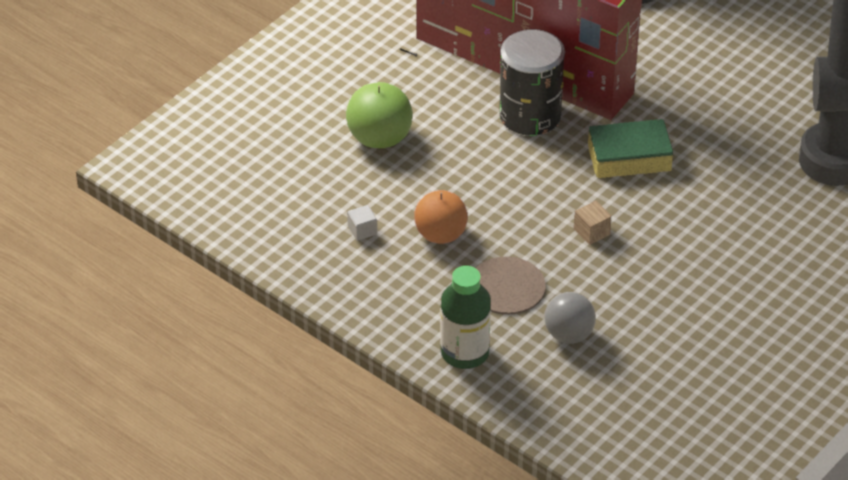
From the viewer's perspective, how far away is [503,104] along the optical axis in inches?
125.60

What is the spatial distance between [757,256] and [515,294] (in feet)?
0.931

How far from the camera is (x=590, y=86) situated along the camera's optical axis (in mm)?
3205

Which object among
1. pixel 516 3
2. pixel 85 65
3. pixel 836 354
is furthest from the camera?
pixel 85 65

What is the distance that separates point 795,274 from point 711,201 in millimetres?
145

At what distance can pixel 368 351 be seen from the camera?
116.80 inches

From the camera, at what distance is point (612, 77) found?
3.175 metres

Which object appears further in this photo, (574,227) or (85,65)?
(85,65)

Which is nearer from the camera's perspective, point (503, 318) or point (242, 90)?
point (503, 318)

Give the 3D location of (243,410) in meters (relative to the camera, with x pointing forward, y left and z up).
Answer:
(3.881, 0.260, -0.245)

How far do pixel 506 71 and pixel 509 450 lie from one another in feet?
1.635

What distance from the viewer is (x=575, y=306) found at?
9.641ft

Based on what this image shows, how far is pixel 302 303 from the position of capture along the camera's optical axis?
301.7 cm

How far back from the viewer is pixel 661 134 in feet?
10.372

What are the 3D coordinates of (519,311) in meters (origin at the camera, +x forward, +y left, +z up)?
(3.004, -0.106, -0.080)

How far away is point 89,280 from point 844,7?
4.825ft

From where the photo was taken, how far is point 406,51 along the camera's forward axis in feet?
10.845
